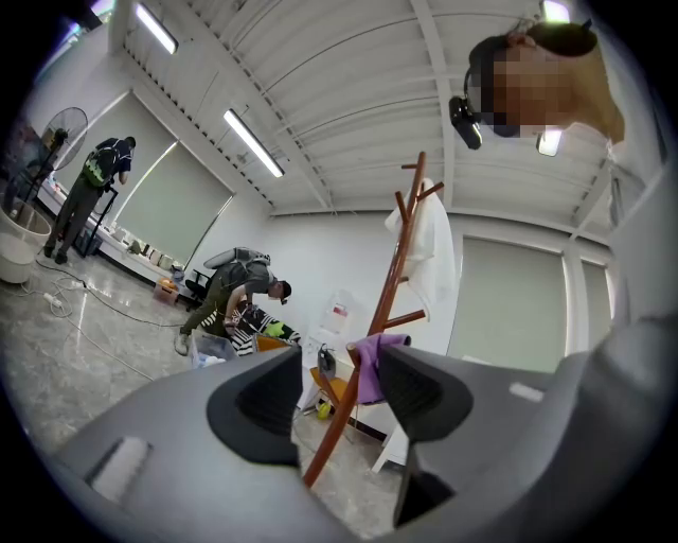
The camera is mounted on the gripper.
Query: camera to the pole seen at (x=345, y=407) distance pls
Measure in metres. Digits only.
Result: 0.27
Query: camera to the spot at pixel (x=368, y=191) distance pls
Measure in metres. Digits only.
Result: 2.26
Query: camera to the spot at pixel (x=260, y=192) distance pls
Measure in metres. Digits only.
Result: 3.29
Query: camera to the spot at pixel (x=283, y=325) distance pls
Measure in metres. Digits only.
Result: 2.02
